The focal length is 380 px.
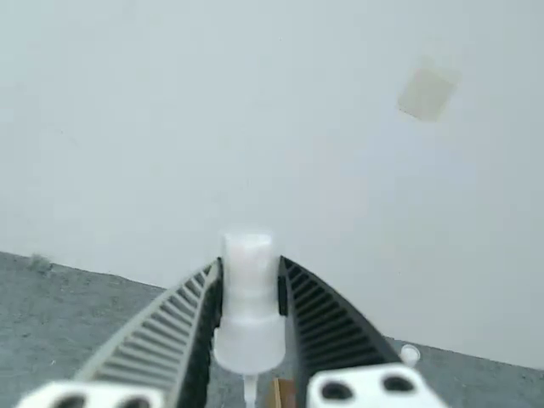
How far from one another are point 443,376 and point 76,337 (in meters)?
0.467

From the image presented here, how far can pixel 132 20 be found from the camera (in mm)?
405

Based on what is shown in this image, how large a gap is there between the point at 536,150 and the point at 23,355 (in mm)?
621

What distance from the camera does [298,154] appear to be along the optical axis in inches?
18.61

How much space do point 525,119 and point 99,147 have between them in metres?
0.516

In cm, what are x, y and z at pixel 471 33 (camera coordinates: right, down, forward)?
(22.1, -19.1, 42.4)

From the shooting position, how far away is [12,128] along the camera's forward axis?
451 mm

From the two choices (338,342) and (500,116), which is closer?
(338,342)

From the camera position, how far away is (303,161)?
47.6 cm

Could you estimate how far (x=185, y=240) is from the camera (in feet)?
1.684

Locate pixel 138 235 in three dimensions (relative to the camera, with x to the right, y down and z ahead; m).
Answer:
(-0.175, 0.037, 0.509)

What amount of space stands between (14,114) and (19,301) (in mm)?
213

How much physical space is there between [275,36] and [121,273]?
36.2 centimetres

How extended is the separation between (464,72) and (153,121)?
36.3 centimetres

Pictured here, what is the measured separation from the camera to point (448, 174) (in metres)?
0.489

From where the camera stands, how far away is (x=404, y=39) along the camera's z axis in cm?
42.5

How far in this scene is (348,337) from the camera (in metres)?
0.088

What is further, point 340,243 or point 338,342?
point 340,243

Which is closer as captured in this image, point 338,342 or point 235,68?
point 338,342

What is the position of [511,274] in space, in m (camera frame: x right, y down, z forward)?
(0.342, 0.096, 0.547)

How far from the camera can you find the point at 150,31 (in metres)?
0.410
